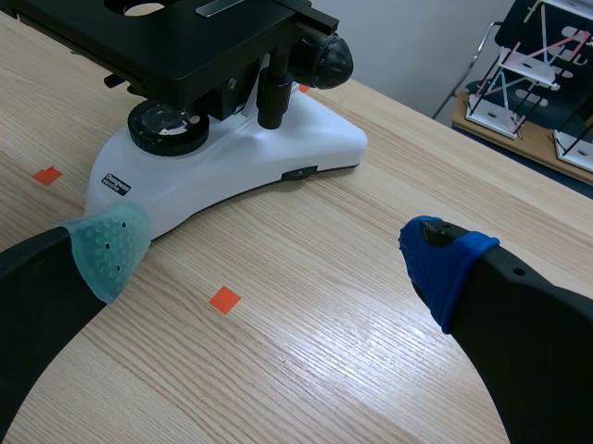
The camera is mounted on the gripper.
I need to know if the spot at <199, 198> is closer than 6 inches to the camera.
No.
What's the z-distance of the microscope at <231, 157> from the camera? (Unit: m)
0.317 metres.
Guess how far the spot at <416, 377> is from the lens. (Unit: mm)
297 millimetres.
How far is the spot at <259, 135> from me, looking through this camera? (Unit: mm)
341 millimetres.
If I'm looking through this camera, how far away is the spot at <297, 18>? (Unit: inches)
9.4 inches.
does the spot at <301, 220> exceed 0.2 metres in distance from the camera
Yes.
